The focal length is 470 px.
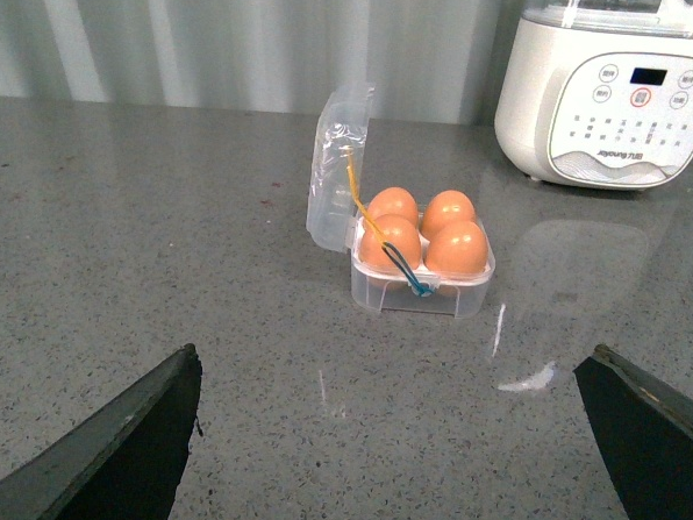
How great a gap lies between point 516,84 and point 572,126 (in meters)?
0.097

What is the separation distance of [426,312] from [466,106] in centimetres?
51.8

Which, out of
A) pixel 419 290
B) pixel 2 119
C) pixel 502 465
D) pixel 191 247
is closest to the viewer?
pixel 502 465

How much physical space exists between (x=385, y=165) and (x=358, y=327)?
0.310 m

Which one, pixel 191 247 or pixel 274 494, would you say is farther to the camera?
pixel 191 247

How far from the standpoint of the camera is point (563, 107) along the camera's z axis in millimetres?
462

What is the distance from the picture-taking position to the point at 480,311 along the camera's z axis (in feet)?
1.091

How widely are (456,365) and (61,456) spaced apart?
24.7cm

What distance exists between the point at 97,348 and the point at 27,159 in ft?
1.230

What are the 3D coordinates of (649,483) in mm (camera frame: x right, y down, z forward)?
(53, 39, 80)

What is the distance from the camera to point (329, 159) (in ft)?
0.917

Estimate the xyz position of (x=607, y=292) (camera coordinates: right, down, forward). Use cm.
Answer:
(20.4, 2.5, 35.9)

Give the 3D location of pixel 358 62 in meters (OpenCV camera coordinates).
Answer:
(0.019, -0.304, 0.714)

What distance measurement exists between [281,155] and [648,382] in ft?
1.788

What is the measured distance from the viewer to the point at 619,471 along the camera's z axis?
0.088 meters

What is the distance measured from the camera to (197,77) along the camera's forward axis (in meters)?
0.737

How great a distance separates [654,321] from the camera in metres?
0.331

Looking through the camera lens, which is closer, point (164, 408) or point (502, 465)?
point (164, 408)

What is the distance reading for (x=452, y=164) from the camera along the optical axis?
58.7cm

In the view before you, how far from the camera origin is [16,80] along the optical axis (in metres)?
0.754

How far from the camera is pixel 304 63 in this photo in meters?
0.719

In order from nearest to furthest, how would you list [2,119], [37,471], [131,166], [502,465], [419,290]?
[37,471], [502,465], [419,290], [131,166], [2,119]

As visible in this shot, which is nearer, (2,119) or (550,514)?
(550,514)
